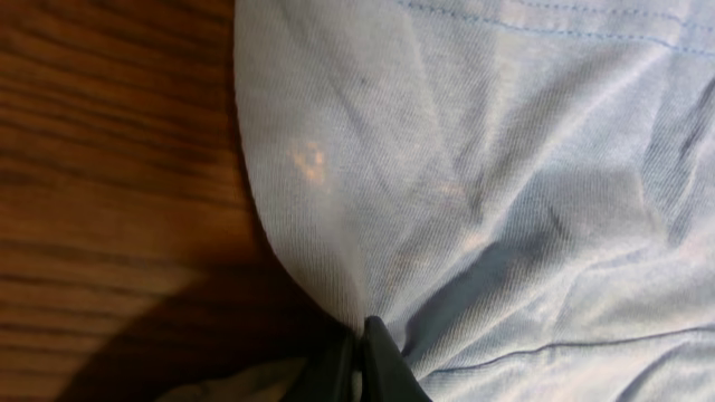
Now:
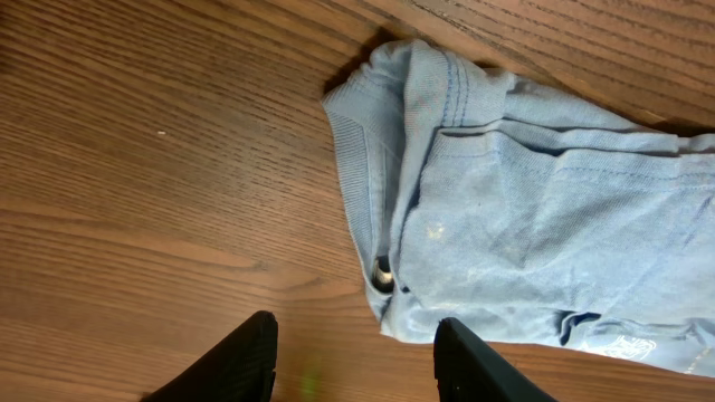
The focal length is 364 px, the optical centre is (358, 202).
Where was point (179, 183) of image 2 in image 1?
out of view
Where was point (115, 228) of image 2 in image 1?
out of view
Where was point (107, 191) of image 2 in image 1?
out of view
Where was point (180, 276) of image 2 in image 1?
out of view
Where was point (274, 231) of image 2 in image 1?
out of view
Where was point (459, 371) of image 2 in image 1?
on the gripper
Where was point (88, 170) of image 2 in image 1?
out of view
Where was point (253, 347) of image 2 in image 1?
on the gripper
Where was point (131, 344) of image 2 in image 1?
out of view
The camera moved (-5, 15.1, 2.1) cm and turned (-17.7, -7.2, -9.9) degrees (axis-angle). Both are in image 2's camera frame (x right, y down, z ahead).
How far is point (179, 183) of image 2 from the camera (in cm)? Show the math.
In image 1: out of view, so can't triangulate
Depth ≈ 19.2 cm
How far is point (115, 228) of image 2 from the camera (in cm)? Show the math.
In image 1: out of view, so can't triangulate
Depth ≈ 20.8 cm
